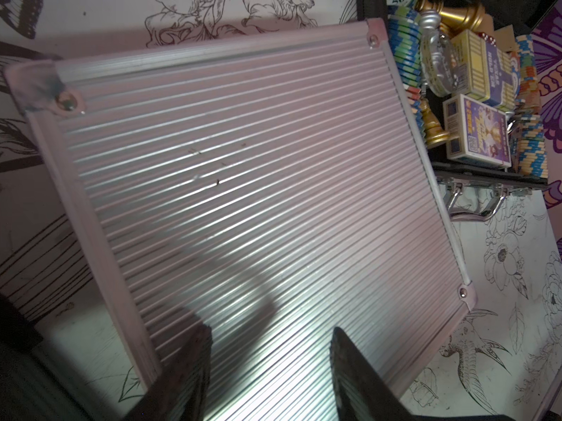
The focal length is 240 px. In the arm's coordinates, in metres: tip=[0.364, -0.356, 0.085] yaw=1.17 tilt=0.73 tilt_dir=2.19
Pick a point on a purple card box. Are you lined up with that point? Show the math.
Purple card box: at (477, 132)
Spot straight below the gripper: (258, 328)
Error right in the picture ≈ 0.248 m
Error up in the picture ≈ 0.141 m
Picture right, in the arm's axes = (cos(yaw), sin(yaw)) = (cos(1.17), sin(1.17)) = (0.390, 0.921)
Picture up, in the arm's axes = (-sin(yaw), cos(yaw)) = (-0.921, 0.390)
Move = error right × picture right + error up × picture up = 0.248 × (0.390, 0.921) + 0.141 × (-0.921, 0.390) = (-0.033, 0.283) m
Goal = tip + move = (0.364, -0.356) + (-0.033, 0.283) = (0.331, -0.073) m
Length of the move = √((-0.033)² + 0.283²) = 0.285 m
Lined up (within 0.02 m)? 0.285 ≥ 0.02, so no
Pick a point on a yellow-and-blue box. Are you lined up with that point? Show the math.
Yellow-and-blue box: at (484, 72)
Spot straight below the gripper: (258, 328)
Error right in the picture ≈ 0.270 m
Error up in the picture ≈ 0.208 m
Picture right, in the arm's axes = (cos(yaw), sin(yaw)) = (cos(1.17), sin(1.17)) = (0.390, 0.921)
Picture up, in the arm's axes = (-sin(yaw), cos(yaw)) = (-0.921, 0.390)
Move = error right × picture right + error up × picture up = 0.270 × (0.390, 0.921) + 0.208 × (-0.921, 0.390) = (-0.086, 0.330) m
Goal = tip + move = (0.364, -0.356) + (-0.086, 0.330) = (0.278, -0.026) m
Length of the move = √((-0.086)² + 0.330²) = 0.341 m
Lined up (within 0.02 m)? 0.341 ≥ 0.02, so no
